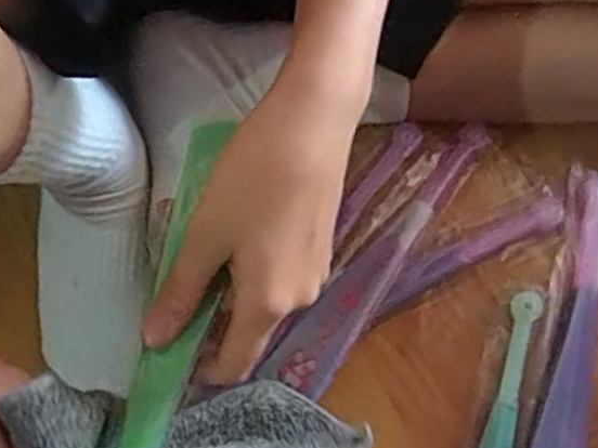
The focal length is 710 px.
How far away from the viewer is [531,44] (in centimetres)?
44.0

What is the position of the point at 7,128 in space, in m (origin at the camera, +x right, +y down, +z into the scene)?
(-0.123, -0.039, 0.321)

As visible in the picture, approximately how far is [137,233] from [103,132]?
67mm

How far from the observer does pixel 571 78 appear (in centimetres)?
44.4

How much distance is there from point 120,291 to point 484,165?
0.844 ft

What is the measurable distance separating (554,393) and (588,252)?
0.098m

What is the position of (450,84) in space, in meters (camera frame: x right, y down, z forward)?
(0.102, -0.090, 0.475)

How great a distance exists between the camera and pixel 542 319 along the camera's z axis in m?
0.439

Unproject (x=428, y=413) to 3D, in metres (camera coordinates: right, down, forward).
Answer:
(0.086, 0.125, 0.447)

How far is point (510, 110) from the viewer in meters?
0.474

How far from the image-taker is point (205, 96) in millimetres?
462

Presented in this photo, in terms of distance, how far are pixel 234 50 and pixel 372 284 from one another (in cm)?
17.5

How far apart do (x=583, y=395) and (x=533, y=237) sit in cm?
11.1

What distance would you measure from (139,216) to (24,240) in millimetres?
120

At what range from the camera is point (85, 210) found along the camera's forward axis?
17.33 inches

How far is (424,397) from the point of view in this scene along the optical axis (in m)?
0.451

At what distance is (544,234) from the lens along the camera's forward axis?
472mm

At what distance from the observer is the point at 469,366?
1.475ft
